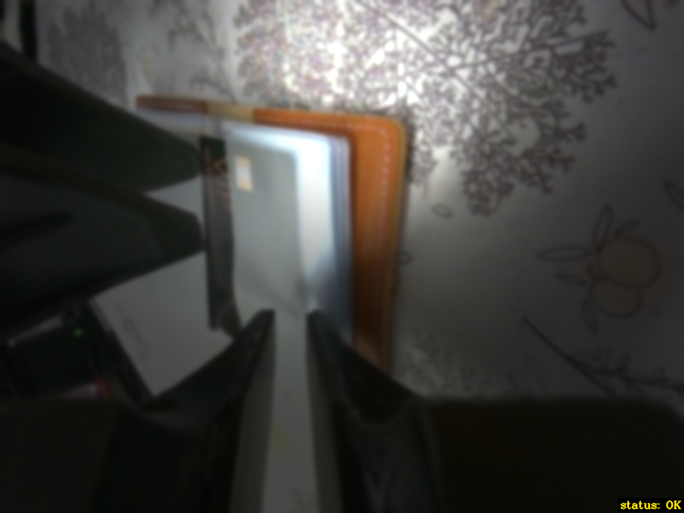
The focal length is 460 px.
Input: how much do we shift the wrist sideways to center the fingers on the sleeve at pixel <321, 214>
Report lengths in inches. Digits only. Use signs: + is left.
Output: -0.3
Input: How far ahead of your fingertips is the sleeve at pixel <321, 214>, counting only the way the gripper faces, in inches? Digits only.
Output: 0.5
